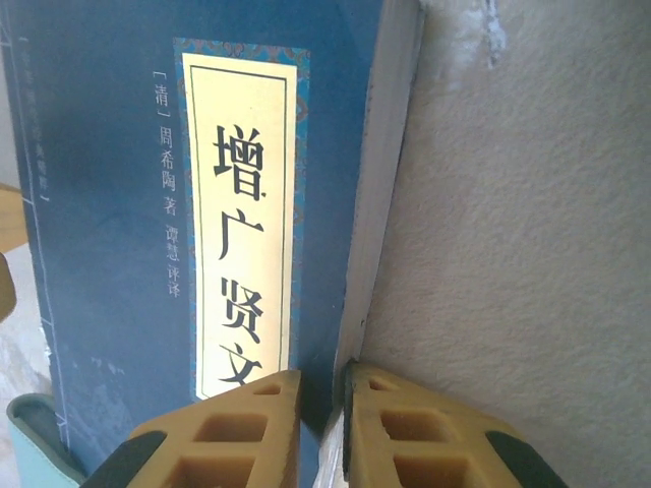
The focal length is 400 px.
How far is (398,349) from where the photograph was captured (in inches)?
3.40

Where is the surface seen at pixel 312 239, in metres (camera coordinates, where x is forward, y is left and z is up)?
(0.076, 0.002, 0.000)

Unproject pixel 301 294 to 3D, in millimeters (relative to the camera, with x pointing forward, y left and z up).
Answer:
(81, 4, -11)

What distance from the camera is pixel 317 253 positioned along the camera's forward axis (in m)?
0.076

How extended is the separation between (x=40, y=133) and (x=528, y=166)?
0.134 m

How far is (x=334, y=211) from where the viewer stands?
0.237 feet

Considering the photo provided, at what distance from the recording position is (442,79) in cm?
6.7

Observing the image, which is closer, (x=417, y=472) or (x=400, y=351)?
(x=417, y=472)

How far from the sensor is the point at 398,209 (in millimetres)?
78

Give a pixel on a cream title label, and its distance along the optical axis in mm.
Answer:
(242, 214), 84 mm

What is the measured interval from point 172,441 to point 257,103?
5.9 centimetres

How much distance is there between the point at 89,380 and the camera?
145 mm

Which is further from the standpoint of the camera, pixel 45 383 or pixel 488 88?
pixel 45 383

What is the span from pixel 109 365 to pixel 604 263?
14.2 cm

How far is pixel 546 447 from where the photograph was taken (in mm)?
74

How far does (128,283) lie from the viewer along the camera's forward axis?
116 mm

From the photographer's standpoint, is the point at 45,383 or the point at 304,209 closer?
the point at 304,209

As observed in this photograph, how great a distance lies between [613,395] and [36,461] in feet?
0.759
